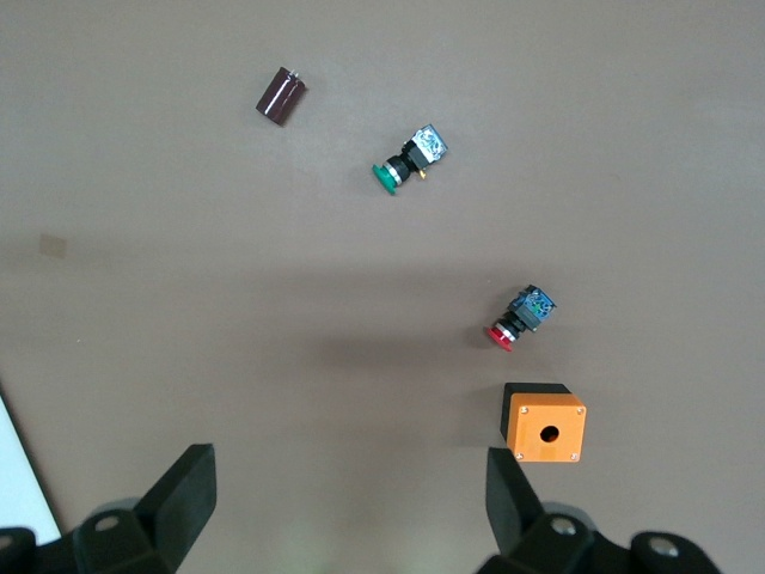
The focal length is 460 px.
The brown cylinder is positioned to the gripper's left.
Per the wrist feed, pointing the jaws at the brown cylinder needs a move up.
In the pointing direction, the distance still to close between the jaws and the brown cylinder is 34.2 cm.
